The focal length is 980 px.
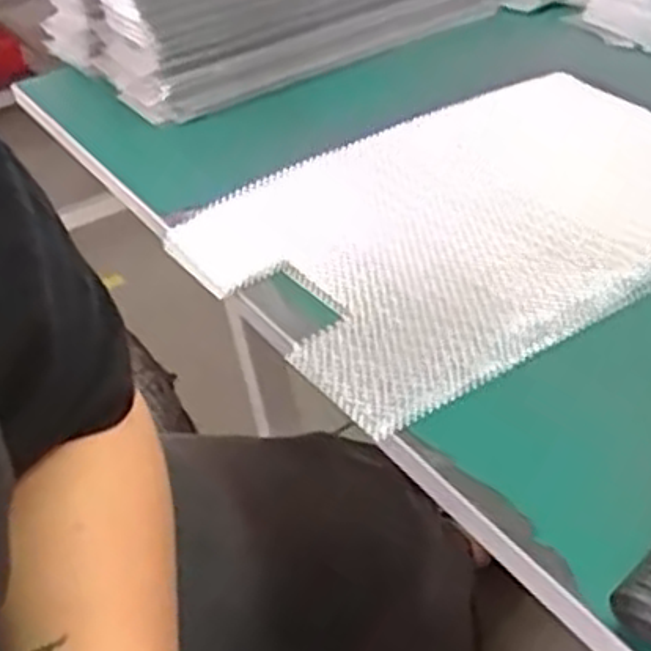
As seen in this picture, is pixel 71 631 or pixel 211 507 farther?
pixel 211 507

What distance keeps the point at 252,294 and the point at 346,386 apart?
11.1cm

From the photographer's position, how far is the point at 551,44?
2.747ft

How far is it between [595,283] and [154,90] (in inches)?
16.10

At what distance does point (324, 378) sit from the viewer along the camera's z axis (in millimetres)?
480

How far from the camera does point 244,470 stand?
0.648 m

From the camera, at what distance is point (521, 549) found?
0.375 meters

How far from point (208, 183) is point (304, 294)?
42.7 cm

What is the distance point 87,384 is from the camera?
15.29 inches

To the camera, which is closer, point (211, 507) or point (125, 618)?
point (125, 618)

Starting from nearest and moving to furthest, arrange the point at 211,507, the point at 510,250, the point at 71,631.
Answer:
the point at 71,631
the point at 510,250
the point at 211,507

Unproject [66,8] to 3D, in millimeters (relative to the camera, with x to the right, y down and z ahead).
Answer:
(-228, -280, 876)

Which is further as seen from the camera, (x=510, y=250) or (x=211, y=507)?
(x=211, y=507)

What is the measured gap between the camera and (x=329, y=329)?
1.682ft

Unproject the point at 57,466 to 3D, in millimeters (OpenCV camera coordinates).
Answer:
(-105, 55, 398)

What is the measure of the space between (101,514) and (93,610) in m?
0.038

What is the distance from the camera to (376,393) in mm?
463

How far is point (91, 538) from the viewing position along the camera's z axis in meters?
0.391

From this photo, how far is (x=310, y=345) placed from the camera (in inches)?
19.91

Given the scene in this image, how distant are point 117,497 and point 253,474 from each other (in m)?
0.246

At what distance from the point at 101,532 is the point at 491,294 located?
0.226 meters

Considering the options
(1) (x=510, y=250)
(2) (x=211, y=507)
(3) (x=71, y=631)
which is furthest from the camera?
(2) (x=211, y=507)

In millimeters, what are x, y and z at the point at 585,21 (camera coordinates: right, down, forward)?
(220, -257, 809)
